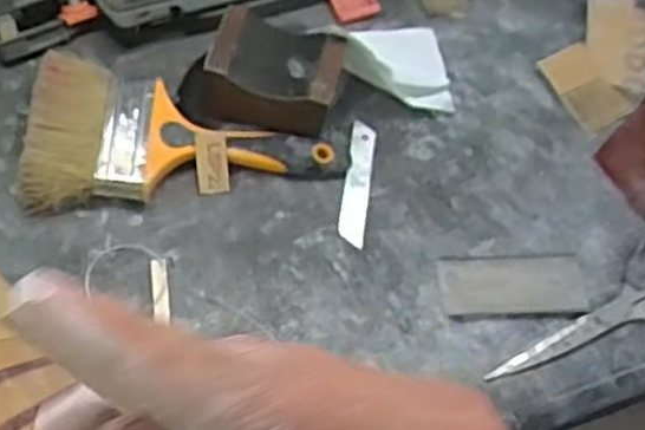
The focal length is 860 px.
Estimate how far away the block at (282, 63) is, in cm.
63.1
